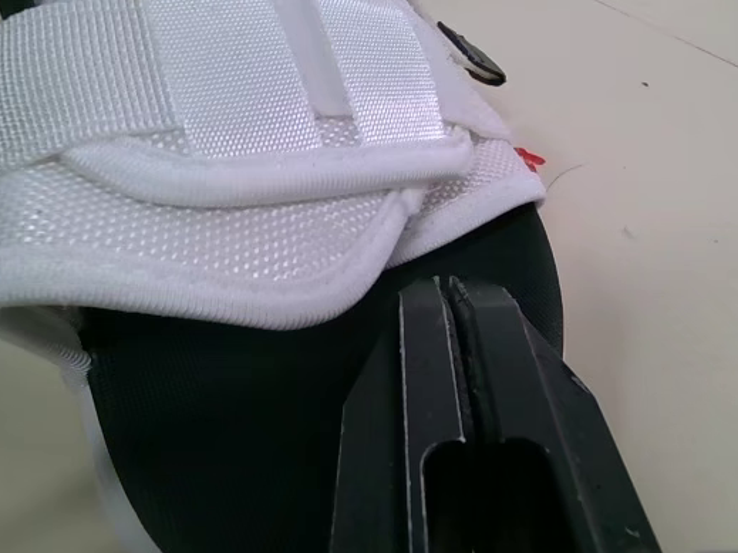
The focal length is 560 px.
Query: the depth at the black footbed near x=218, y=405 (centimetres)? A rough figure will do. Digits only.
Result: 9
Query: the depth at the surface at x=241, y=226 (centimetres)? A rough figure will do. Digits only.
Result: 9
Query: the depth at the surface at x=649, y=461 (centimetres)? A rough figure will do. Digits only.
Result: 10
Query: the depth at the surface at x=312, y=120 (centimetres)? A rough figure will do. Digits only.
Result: 9
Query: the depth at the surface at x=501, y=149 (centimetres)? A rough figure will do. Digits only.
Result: 12
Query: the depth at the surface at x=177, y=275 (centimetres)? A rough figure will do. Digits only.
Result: 8
